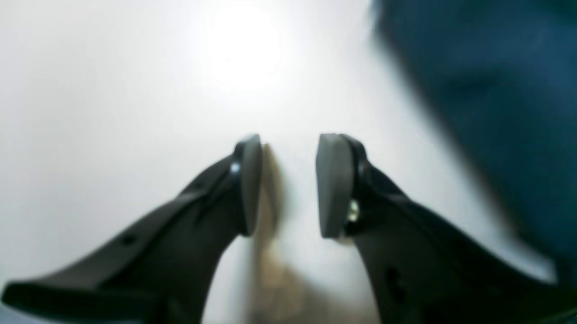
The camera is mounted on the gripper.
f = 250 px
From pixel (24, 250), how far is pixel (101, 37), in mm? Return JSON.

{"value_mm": 117}

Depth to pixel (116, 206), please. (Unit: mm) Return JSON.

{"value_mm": 120}

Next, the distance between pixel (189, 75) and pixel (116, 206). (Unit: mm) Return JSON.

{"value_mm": 73}

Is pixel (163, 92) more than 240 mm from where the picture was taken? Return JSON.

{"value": false}

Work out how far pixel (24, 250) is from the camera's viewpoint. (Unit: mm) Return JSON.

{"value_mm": 124}

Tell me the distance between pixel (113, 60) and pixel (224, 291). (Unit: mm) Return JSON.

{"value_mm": 124}

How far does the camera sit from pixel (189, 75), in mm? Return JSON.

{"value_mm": 112}

